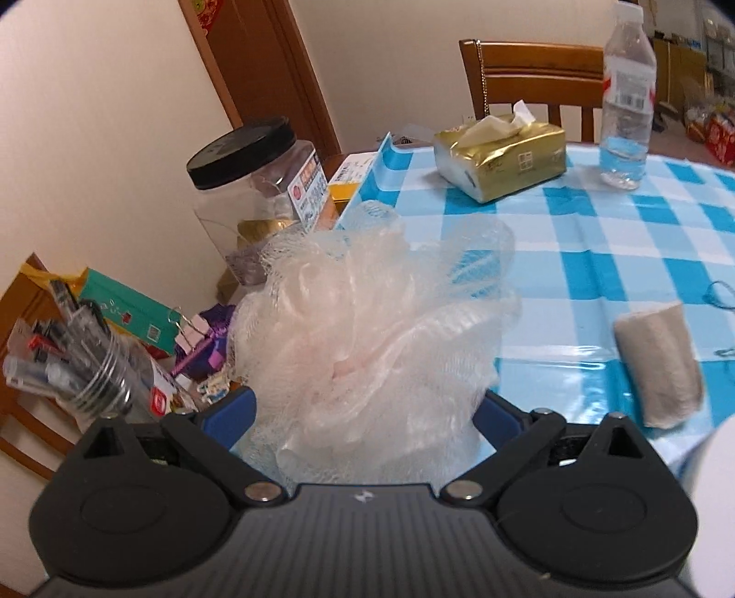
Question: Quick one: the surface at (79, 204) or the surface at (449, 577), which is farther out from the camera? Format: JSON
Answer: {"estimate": "surface at (79, 204)"}

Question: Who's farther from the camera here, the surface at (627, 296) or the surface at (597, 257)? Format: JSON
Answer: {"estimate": "surface at (597, 257)"}

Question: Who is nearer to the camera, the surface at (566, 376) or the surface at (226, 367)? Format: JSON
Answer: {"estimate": "surface at (566, 376)"}

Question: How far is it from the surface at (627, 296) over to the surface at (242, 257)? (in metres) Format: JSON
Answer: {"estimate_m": 0.318}

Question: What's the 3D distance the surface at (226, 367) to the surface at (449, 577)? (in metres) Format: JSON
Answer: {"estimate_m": 0.257}

